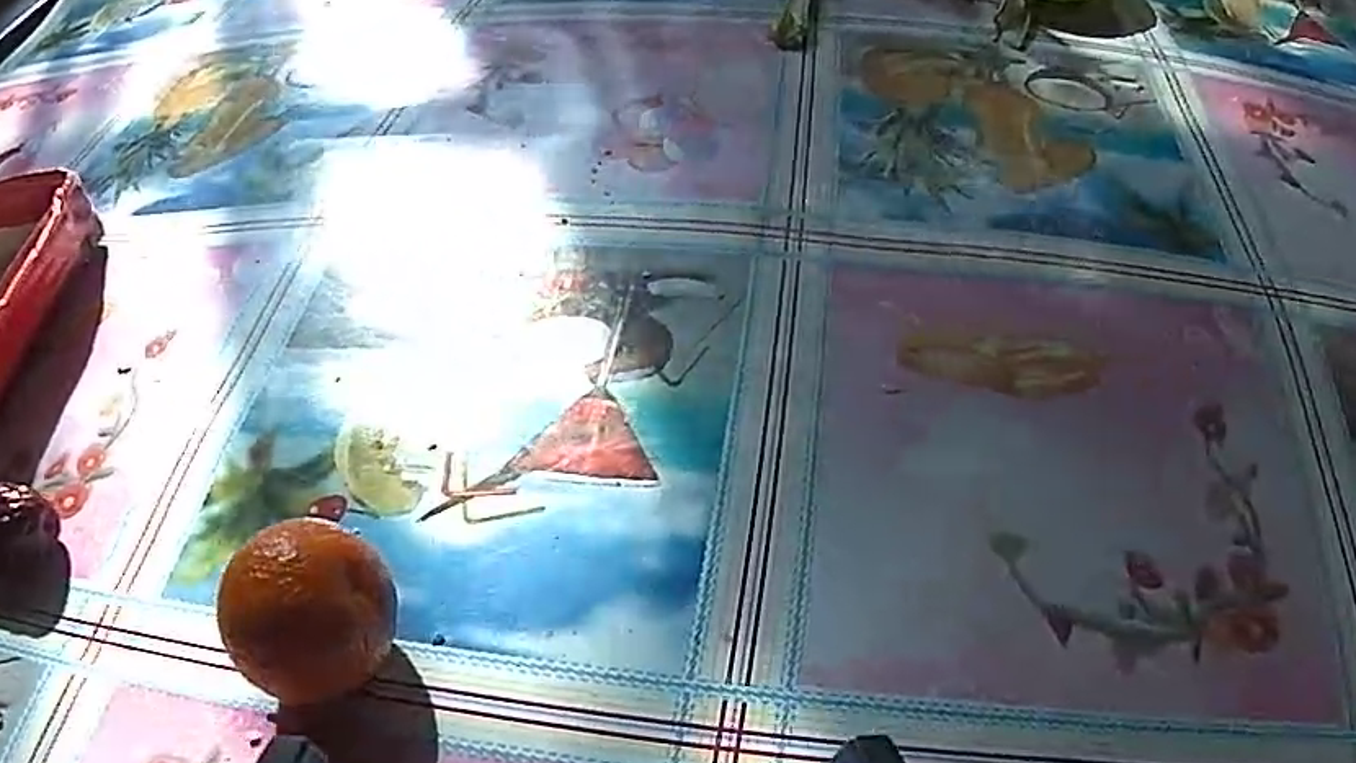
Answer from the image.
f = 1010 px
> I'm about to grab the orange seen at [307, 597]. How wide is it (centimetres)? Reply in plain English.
The orange seen at [307, 597] measures 3.4 cm across.
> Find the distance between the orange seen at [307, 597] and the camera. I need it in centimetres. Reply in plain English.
The camera sees the orange seen at [307, 597] at a depth of 17.9 cm.
